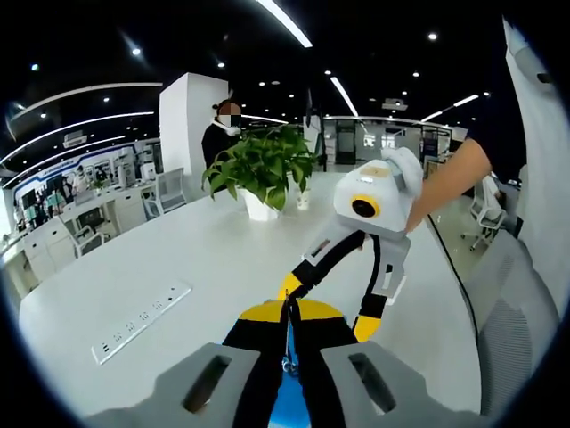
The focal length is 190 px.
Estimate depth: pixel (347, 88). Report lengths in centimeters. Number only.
383.2
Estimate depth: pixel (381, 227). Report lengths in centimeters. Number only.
16.0
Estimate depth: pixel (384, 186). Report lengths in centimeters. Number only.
13.6
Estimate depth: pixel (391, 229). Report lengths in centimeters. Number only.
15.4
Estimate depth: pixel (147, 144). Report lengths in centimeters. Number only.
408.3
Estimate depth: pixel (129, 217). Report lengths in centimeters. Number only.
172.5
